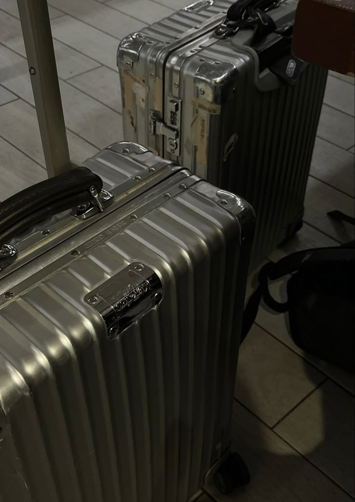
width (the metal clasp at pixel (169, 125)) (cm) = 4.3
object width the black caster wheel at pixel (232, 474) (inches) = 2.1
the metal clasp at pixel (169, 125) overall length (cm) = 8.0
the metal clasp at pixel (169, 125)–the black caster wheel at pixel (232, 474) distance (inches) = 19.4
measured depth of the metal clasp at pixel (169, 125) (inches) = 48.6
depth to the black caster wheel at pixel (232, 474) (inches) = 47.8
